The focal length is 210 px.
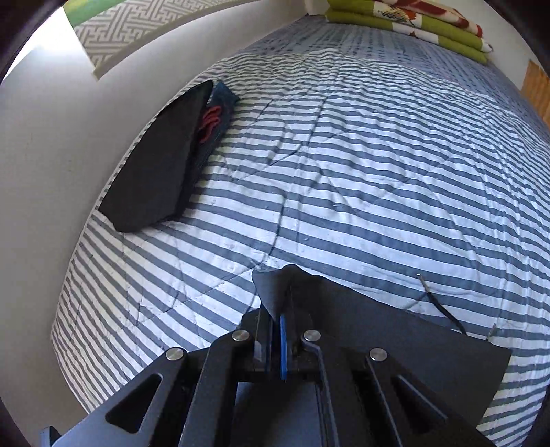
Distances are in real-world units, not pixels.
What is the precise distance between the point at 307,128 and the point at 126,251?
0.298 metres

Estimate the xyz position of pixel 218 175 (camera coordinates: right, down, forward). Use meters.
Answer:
(-0.070, -0.075, 0.248)

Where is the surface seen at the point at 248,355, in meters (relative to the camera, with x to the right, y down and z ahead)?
(-0.010, 0.043, 0.067)

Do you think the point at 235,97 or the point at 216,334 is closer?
the point at 216,334

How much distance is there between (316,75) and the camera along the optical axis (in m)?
0.319

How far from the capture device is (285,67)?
35.9cm

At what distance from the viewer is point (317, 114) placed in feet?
0.853

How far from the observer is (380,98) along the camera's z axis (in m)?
0.257

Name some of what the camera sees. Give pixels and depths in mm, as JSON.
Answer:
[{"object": "folded black garment", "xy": [154, 165], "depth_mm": 253}]

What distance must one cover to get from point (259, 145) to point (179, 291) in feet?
0.655

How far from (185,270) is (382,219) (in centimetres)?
20.3

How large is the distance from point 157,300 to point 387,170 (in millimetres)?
289

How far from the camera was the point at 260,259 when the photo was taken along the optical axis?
0.195m

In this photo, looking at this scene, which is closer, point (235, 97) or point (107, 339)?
point (107, 339)

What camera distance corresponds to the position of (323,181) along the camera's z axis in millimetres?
213

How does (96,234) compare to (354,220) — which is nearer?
(354,220)

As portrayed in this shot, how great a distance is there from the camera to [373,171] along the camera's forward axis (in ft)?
0.671

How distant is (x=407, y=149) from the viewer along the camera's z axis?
20.6 centimetres
